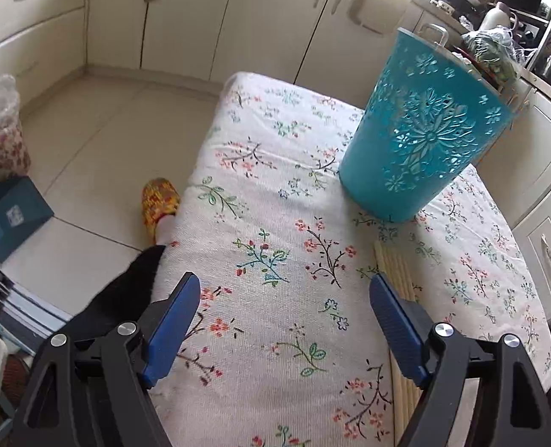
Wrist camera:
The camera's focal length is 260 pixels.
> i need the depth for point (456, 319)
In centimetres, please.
I'd estimate 19.1 cm.
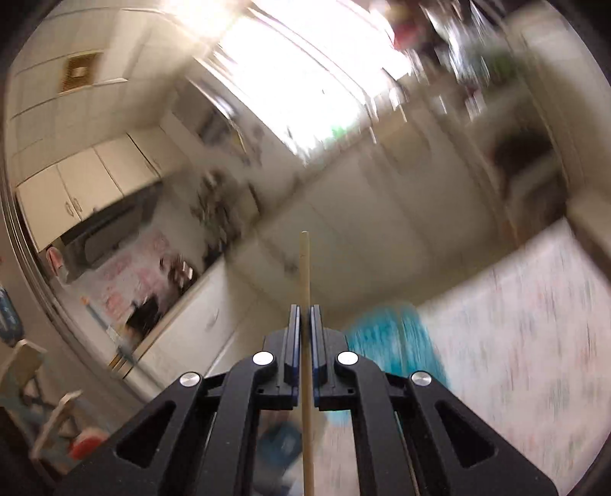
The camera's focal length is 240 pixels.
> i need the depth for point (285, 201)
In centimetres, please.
I'd estimate 123.0 cm.
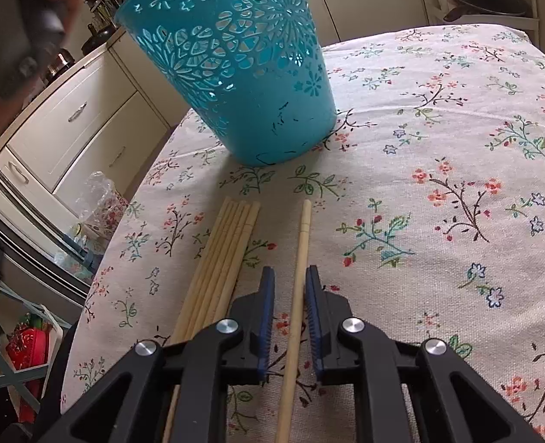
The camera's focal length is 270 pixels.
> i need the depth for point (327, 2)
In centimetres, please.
I'd estimate 72.5 cm.
